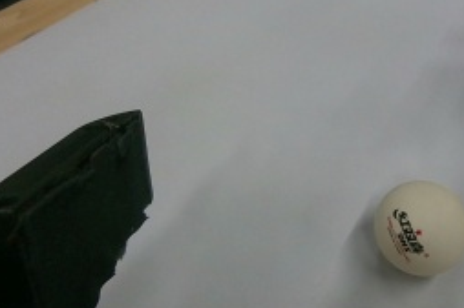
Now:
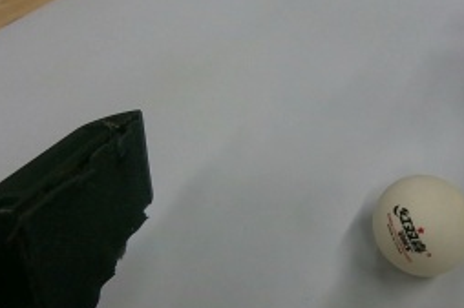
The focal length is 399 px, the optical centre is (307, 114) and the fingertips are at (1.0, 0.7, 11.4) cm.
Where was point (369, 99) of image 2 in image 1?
[370, 109]
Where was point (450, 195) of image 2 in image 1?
[447, 200]
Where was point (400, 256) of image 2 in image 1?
[400, 257]
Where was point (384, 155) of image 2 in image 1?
[385, 163]
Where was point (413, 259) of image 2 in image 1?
[412, 260]
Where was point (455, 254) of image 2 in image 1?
[452, 254]
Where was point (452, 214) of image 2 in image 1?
[448, 217]
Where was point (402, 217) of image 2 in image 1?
[402, 220]
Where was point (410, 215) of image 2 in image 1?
[408, 218]
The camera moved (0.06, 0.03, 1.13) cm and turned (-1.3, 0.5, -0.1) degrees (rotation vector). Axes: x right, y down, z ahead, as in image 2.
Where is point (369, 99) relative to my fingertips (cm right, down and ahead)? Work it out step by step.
Match in image 1: (370, 109)
Lens distortion: small
With the camera's turn undone = (370, 109) rotated by (1.3, -0.5, 0.1) degrees = (366, 100)
Parallax in x = 366 − 369 = -3 px, too small to triangulate
Estimated depth ≈ 23.9 cm
Right of the camera = (x − centre x) × depth ÷ focal length = (369 − 307) × 23.9 ÷ 399 = 3.7 cm
Down from the camera = (y − centre y) × depth ÷ focal length = (99 − 114) × 23.9 ÷ 399 = -0.9 cm
Offset = (right, down, depth) − fingertips = (3.7, -0.9, 23.9) − (1.0, 0.7, 11.4) = (2.7, -1.6, 12.5) cm
Would closing now pinch that exact spot? no
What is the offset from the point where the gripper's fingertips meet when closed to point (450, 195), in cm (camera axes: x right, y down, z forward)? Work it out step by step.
Match in image 1: (447, 200)
Lens distortion: small
With the camera's turn undone = (447, 200) rotated by (1.3, -0.5, 0.1) degrees = (442, 191)
Parallax in x = 442 − 450 = -8 px, too small to triangulate
Estimated depth ≈ 15.1 cm
Right of the camera = (x − centre x) × depth ÷ focal length = (450 − 307) × 15.1 ÷ 399 = 5.4 cm
Down from the camera = (y − centre y) × depth ÷ focal length = (195 − 114) × 15.1 ÷ 399 = 3.1 cm
Offset = (right, down, depth) − fingertips = (5.4, 3.1, 15.1) − (1.0, 0.7, 11.4) = (4.4, 2.4, 3.7) cm
Would closing now pinch that exact spot? no
